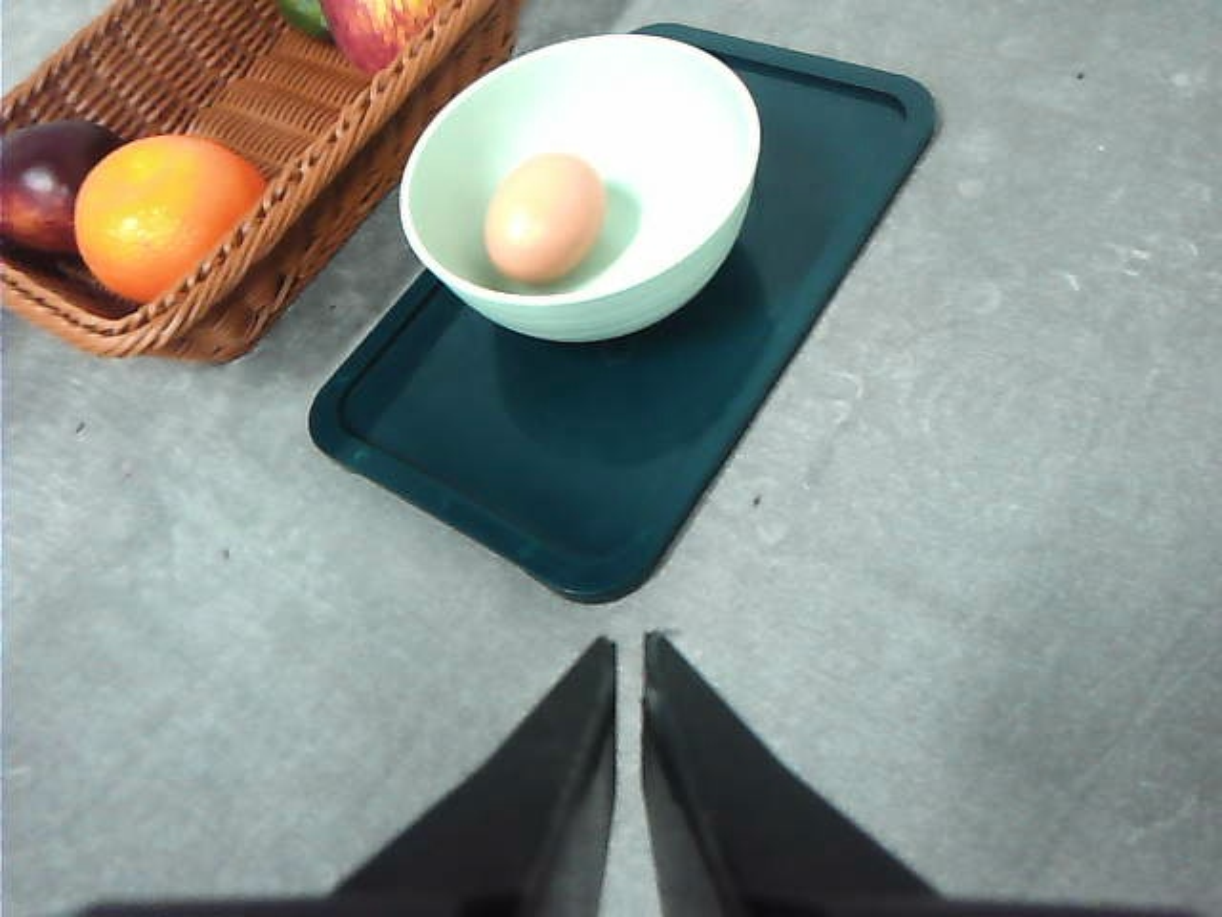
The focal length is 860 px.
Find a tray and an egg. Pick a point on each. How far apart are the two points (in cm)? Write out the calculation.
Tray: pixel (569, 457), depth ~ 32.1 cm
Egg: pixel (548, 205), depth ~ 32.7 cm
Offset in the image plane ~ 9.6 cm
Depth offset = 32.7 - 32.1 = 0.6 cm
Distance = sqrt(offset in the image plane**2 + depth offset**2) = sqrt(9.6**2 + 0.6**2) = 9.6 cm
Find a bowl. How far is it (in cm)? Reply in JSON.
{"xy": [646, 106], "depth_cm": 34.9}
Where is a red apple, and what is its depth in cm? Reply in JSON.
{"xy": [371, 29], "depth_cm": 39.0}
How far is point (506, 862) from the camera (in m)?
0.071
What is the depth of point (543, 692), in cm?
28.6
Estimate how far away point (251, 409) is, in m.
0.368
